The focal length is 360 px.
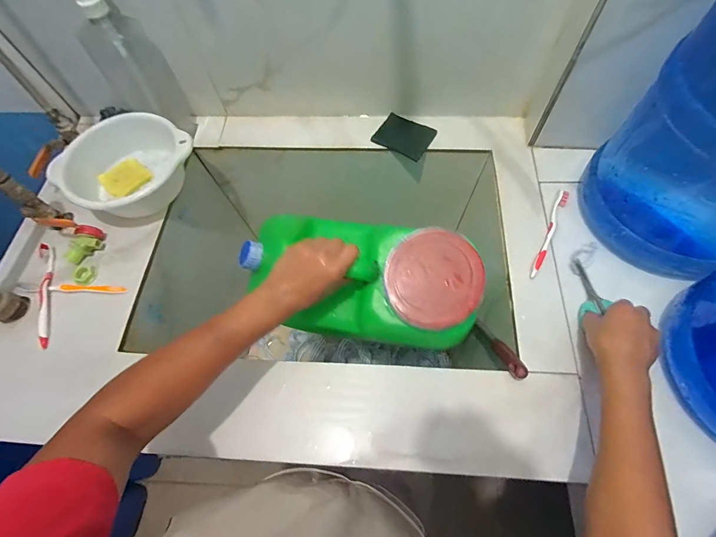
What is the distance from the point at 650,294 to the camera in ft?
1.699

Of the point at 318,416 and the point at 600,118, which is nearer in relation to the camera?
the point at 318,416

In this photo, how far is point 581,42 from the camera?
1.613 ft

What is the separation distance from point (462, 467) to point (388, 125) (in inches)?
23.24

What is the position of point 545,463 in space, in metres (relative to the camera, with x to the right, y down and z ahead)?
(0.227, 0.236, 0.432)

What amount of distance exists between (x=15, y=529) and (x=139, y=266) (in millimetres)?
439

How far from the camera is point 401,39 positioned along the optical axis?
580 millimetres

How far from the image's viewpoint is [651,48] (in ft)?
1.615

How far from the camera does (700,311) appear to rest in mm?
436

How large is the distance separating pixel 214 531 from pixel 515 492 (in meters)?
1.133

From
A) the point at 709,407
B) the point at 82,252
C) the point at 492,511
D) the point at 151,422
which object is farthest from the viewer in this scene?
the point at 492,511

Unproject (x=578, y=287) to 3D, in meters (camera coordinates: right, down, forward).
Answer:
(0.328, 0.029, 0.532)

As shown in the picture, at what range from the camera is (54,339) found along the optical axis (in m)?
0.559

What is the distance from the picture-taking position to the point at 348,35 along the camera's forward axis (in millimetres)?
587

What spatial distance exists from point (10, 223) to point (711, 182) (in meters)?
1.057

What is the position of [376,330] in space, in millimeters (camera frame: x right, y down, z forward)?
(24, 82, 474)

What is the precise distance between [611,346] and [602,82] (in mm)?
412

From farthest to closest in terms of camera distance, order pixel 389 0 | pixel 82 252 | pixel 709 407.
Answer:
1. pixel 82 252
2. pixel 389 0
3. pixel 709 407

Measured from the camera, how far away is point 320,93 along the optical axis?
2.268 ft

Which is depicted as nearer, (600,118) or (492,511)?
(600,118)

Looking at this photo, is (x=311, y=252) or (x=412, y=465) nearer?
(x=311, y=252)

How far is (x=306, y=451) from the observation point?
47.9 cm

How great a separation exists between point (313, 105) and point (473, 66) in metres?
0.304
